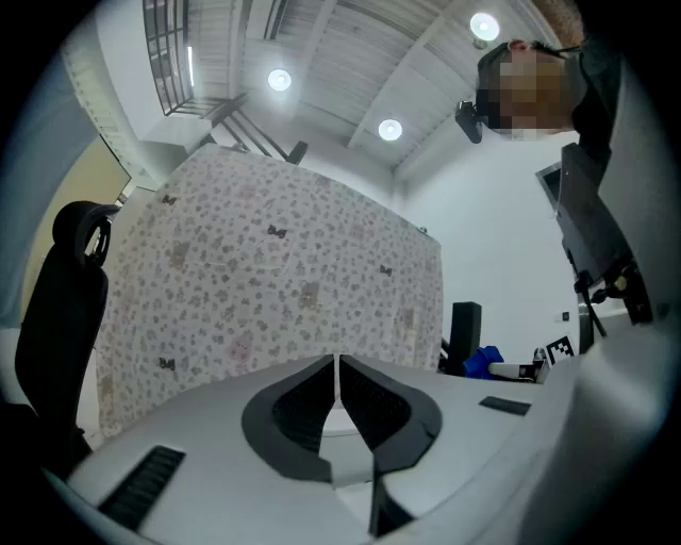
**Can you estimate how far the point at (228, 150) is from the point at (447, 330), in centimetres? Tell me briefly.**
roughly 276.6cm

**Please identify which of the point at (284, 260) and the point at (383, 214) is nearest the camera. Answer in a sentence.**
The point at (284, 260) is closest.

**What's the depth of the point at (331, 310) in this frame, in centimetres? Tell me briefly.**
69.6cm from the camera.

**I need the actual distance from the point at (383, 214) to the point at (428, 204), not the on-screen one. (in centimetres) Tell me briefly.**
266.4cm

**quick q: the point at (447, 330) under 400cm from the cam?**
yes

